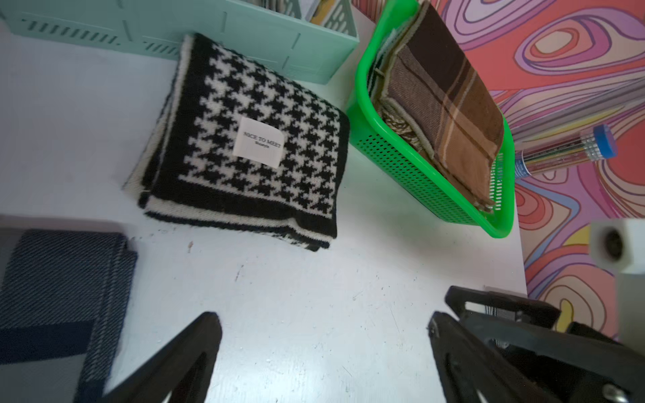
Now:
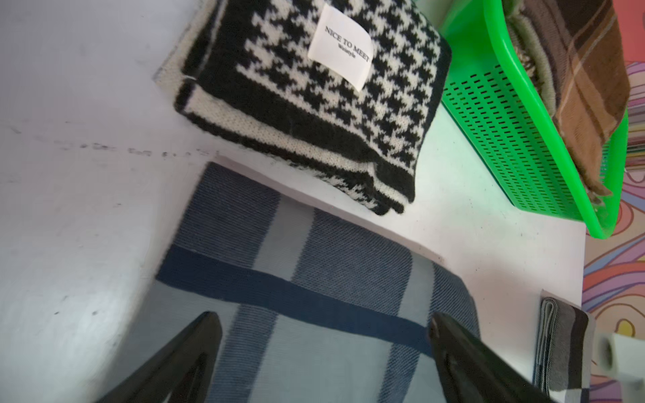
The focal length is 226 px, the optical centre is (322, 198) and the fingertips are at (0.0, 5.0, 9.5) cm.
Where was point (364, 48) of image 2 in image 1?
[275, 139]
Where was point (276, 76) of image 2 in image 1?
[209, 174]
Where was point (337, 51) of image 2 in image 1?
[254, 146]
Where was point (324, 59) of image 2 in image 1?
[245, 154]
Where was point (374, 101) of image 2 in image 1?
[290, 171]
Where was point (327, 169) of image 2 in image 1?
[256, 229]
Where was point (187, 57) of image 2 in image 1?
[144, 174]
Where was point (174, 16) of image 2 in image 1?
[138, 131]
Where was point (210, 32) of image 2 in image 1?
[159, 156]
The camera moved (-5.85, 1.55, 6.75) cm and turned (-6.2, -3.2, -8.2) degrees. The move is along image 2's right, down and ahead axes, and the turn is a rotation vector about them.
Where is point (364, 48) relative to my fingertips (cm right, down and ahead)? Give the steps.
In image 1: (275, 139)
Lens distortion: small
With the camera's turn undone = (275, 139) rotated by (6.2, 3.2, 8.2) degrees = (297, 107)
Disparity in x = 297 - 364 = -67 px
Pixels from centre = 297 - 322 = -25 px
Depth = (focal length * move right - pixels from centre * move ahead) / disparity = (226 * (-5.85) - (-25) * 6.75) / (-67) = (-1322.1 - (-168.75)) / (-67) = -1153.35 / (-67) = 17.2 cm
Right of the camera: about 3.2 cm
Down from the camera: about -10.7 cm
From the fingertips = (right, down, depth) - fingertips = (3.2, -10.7, 17.2) - (0.0, 5.0, 9.5) = (3.2, -15.7, 7.7) cm
Would the fingertips close on that exact spot? no
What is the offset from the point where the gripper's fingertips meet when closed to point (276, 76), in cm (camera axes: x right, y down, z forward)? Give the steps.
In image 1: (209, 174)
Lens distortion: small, but non-square pixels can throw off triangulation
Estimated depth: about 14.2 cm
Right of the camera: about -2.9 cm
Down from the camera: about -7.2 cm
From the fingertips = (right, down, depth) - fingertips = (-2.9, -7.2, 14.2) - (0.0, 5.0, 9.5) = (-2.9, -12.2, 4.7) cm
Would the fingertips close on that exact spot? no
